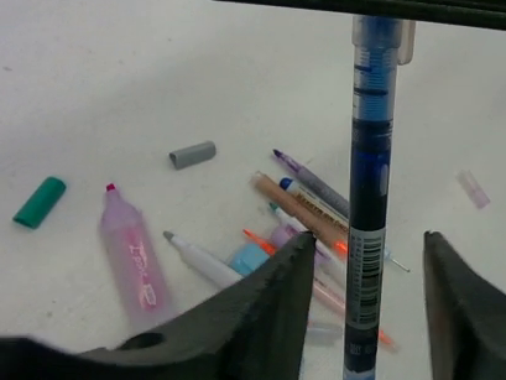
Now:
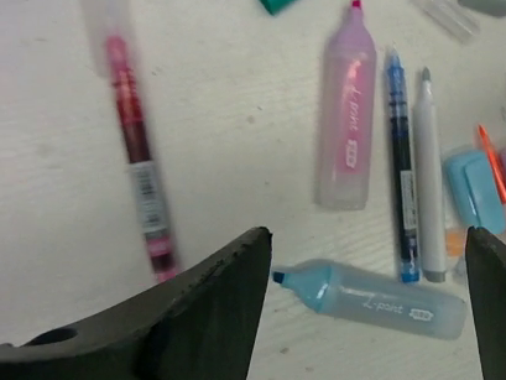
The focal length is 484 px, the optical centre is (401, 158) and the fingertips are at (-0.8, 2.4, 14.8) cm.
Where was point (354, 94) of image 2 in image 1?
[134, 250]
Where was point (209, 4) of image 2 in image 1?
out of view
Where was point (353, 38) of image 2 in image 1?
[117, 212]
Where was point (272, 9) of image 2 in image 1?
[32, 224]
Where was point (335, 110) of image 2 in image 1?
[125, 270]
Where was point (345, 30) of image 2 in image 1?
[108, 209]
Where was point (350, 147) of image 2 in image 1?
[147, 290]
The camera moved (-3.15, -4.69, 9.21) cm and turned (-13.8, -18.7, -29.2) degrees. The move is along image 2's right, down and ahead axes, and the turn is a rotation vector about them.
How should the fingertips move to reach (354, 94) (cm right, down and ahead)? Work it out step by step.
Same point in image 1: (134, 250)
Lens distortion: small
Without the rotation = (134, 250) rotated by (13.8, 18.7, 29.2) degrees = (325, 43)
Parallax in y = 43 - 94 = -51 px
Pixels from centre = 43 - 158 = -115 px
Depth = (focal length × move down - pixels from centre × move ahead) / parallax = (484 × (-4.69) - (-115) × 9.21) / (-51) = (-2269.96 - (-1059.15)) / (-51) = -1210.81 / (-51) = 23.7 cm
Right of the camera = (x - centre x) × depth / focal length = (354 - 401) × 23.7 / 484 = -2.3 cm
Down from the camera = (y - centre y) × depth / focal length = (94 - 158) × 23.7 / 484 = -3.1 cm
Offset = (right, down, depth) - fingertips = (-2.3, -3.1, 23.7) - (-0.8, 2.4, 14.8) = (-1.5, -5.5, 8.9) cm
Between the fingers? no
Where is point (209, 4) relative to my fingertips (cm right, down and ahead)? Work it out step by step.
Same point in image 1: out of view, so can't triangulate
Depth ≈ 21.7 cm
Right of the camera = (x - centre x) × depth / focal length = (209 - 401) × 21.7 / 484 = -8.6 cm
Down from the camera = (y - centre y) × depth / focal length = (4 - 158) × 21.7 / 484 = -6.9 cm
Offset = (right, down, depth) - fingertips = (-8.6, -6.9, 21.7) - (-0.8, 2.4, 14.8) = (-7.8, -9.3, 6.9) cm
Between the fingers? no
